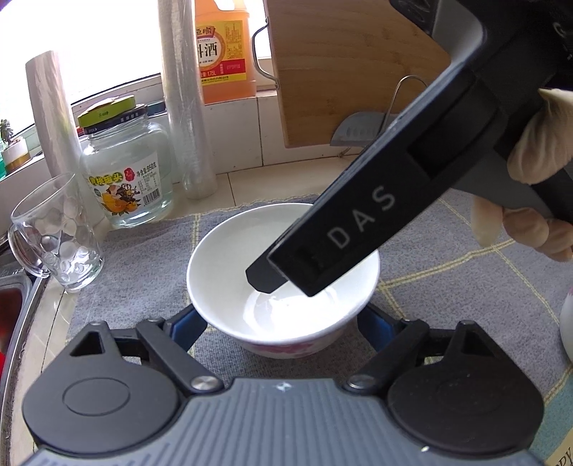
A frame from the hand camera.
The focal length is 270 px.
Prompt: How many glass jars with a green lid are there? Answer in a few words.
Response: Just one

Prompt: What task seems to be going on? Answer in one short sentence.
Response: A gripper is picking up or setting down a white bowl on the counter.

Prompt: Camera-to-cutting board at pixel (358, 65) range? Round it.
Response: approximately 0.29 m

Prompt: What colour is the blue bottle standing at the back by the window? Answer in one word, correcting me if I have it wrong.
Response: Orange

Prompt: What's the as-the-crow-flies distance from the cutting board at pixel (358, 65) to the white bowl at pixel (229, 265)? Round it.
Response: approximately 0.31 m

